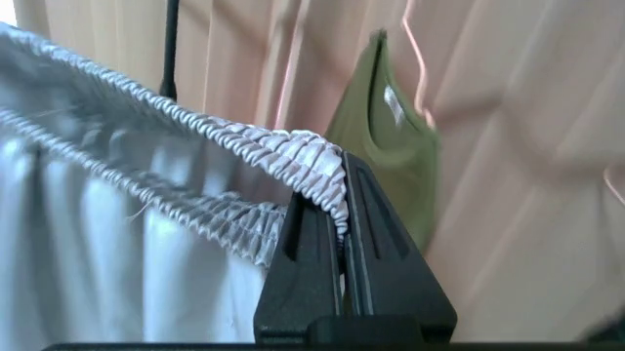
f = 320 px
Prompt: Where along the depth axis is point <257, 110>, counting from the camera?
Response: Roughly 66.1 centimetres.

Prompt: Where along the depth axis is point <594, 314>, counting from the camera?
Response: Roughly 51.1 centimetres.

Prompt: Where along the depth axis is point <479, 22>, counting from the camera?
Response: Roughly 43.6 centimetres.

